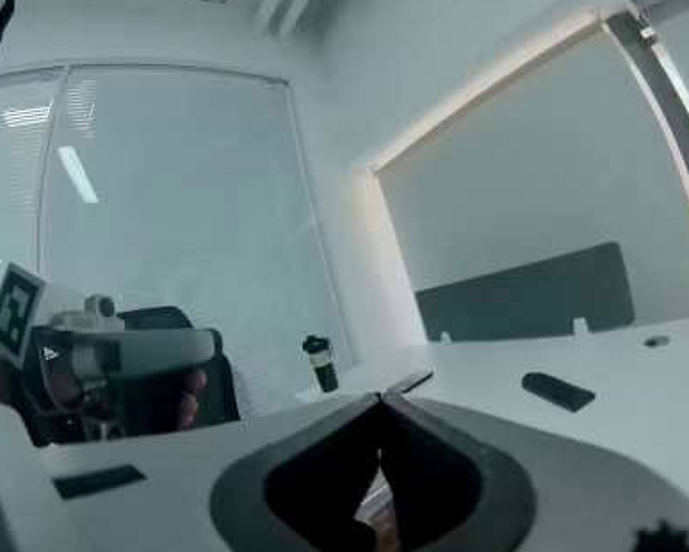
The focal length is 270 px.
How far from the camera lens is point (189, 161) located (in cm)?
107.3

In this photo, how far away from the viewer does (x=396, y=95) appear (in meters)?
1.078

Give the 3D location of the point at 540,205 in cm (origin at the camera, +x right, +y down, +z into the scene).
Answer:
(70.2, -25.0, 79.5)

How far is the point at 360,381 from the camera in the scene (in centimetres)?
95.5

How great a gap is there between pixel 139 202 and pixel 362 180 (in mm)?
1086

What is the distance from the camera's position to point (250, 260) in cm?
112.8

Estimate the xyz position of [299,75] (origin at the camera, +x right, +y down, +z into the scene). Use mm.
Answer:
(-309, -1222, 1420)

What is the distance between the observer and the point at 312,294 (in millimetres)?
1228

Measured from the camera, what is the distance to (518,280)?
769mm

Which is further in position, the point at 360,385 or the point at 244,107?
the point at 244,107

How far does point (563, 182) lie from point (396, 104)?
2.640 ft

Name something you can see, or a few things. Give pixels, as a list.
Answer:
- glasses case (558,392)

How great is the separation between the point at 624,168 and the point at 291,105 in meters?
1.591

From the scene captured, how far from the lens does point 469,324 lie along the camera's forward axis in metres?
0.963

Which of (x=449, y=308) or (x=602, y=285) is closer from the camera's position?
(x=602, y=285)

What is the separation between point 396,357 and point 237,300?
69.9 cm

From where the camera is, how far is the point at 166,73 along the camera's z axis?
1.061 m

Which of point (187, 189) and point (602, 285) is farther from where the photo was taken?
point (187, 189)
